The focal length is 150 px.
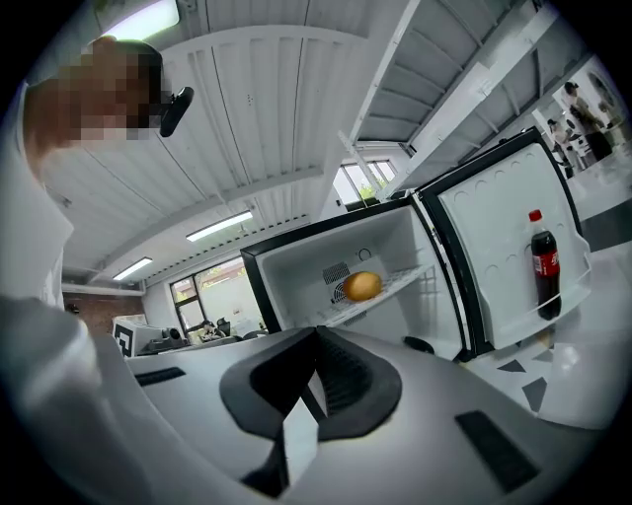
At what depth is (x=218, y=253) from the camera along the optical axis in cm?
353.9

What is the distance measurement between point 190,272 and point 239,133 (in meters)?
3.957

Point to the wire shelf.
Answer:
(395, 284)

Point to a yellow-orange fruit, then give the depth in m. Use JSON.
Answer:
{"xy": [362, 287], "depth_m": 0.284}

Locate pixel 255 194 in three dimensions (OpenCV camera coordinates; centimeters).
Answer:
(-96.9, -90.4, 214.4)

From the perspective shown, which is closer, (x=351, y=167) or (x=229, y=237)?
(x=229, y=237)

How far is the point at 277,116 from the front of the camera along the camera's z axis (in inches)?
50.20

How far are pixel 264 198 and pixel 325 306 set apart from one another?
269.8cm

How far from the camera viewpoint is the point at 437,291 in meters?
0.315

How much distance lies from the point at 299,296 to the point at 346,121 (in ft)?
6.390

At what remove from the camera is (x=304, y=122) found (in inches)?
57.97

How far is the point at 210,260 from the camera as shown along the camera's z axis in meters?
3.574

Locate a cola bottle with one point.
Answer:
[544, 263]

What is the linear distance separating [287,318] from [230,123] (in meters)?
1.874

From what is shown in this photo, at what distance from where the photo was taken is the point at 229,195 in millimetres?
2011

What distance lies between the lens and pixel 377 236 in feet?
1.534

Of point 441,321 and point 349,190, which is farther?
point 349,190

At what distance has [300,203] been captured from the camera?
337.1 cm

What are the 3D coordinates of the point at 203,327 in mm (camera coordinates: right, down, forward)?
(-2448, 1629, 2561)
